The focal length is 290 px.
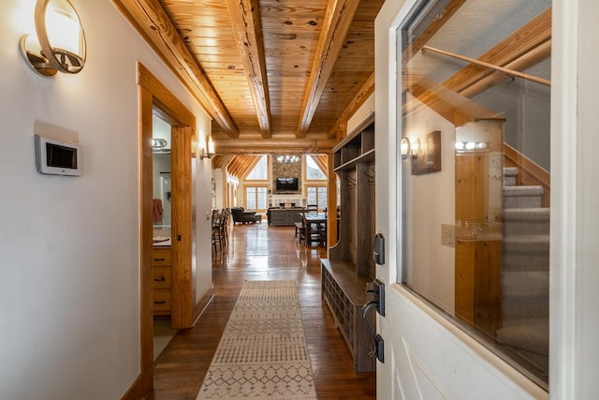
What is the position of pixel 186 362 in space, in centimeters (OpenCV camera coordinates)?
(-93, 134, 235)

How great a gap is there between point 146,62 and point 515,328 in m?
2.50

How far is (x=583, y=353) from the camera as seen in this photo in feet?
1.31

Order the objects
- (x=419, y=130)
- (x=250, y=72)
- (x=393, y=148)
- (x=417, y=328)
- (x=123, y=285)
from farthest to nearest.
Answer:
(x=250, y=72), (x=123, y=285), (x=419, y=130), (x=393, y=148), (x=417, y=328)

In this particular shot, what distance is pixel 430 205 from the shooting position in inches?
47.9

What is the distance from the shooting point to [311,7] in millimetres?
1788

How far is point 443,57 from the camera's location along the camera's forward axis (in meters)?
1.22

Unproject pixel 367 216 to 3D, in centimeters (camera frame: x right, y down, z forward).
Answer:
(70, 17, 296)

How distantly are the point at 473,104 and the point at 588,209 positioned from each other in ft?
3.67

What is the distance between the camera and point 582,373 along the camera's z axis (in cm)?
40

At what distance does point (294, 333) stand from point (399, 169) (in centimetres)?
235

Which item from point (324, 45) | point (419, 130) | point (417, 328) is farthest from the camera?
point (324, 45)

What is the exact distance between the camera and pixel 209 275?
151 inches

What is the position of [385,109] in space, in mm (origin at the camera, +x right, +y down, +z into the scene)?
(313, -332, 1047)

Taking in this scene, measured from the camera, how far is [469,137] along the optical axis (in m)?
1.38

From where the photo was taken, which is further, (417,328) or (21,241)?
(21,241)

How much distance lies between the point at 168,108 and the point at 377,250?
2.17m

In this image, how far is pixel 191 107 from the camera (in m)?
3.09

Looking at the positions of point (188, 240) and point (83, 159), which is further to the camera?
point (188, 240)

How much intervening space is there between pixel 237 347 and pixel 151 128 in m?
1.98

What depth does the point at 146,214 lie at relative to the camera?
200 cm

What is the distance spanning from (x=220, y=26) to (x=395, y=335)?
214 centimetres

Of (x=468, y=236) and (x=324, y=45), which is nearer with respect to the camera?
(x=468, y=236)
